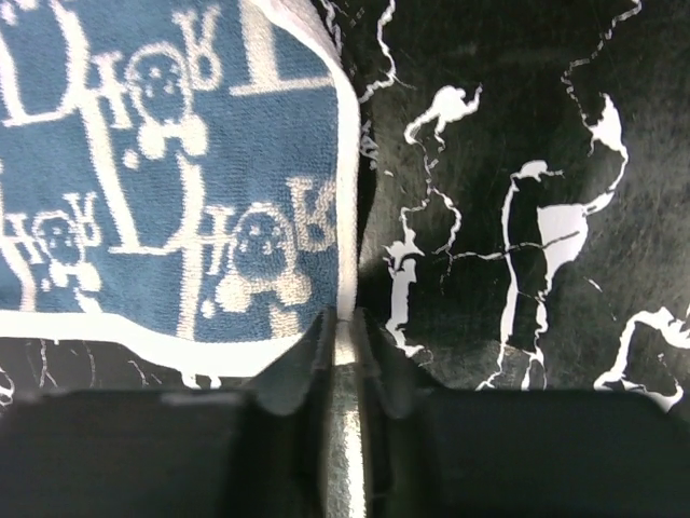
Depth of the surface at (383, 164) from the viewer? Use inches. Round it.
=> roughly 5 inches
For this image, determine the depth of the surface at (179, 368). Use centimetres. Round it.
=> roughly 19 centimetres
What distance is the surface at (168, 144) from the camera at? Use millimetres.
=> roughly 152 millimetres
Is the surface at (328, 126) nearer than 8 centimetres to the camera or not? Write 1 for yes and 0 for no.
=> 0
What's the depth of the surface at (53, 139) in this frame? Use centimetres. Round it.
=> roughly 17 centimetres
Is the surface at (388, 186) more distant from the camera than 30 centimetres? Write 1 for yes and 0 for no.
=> 0
